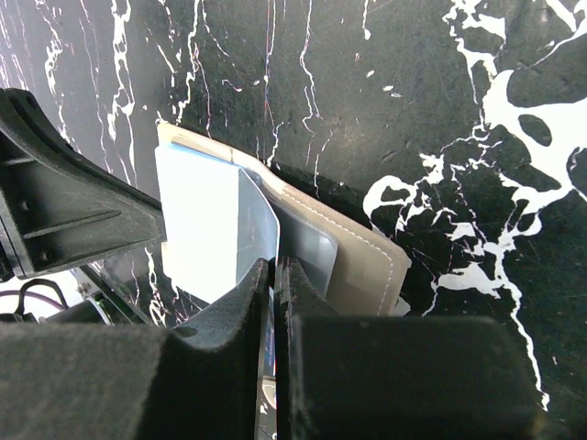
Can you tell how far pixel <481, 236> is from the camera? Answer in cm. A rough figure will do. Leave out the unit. 11
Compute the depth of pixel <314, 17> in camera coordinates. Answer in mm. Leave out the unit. 122
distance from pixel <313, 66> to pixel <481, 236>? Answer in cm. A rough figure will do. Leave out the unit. 8
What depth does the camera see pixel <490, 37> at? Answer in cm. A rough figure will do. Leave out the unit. 9
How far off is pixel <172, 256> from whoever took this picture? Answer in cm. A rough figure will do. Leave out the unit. 22
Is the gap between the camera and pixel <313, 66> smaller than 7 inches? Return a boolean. True
